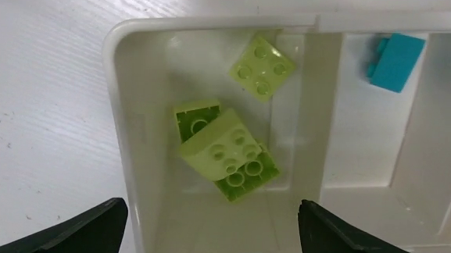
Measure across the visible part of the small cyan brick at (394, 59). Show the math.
Physical span ≈ 2.0 cm
Endpoints: (380, 54), (413, 67)
Apparent span = sqrt((413 - 380)^2 + (67 - 54)^2) = 35 px
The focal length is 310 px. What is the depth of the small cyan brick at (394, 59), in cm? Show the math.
Distance from the camera = focal length * physical span / apparent span = 310 * 2.0 / 35 = 17.7 cm
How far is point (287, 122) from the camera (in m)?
0.234
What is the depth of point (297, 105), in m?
0.228
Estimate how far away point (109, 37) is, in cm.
12.3
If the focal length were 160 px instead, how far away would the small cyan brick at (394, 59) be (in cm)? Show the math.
Distance from the camera = focal length * physical span / apparent span = 160 * 2.0 / 35 = 9.1 cm
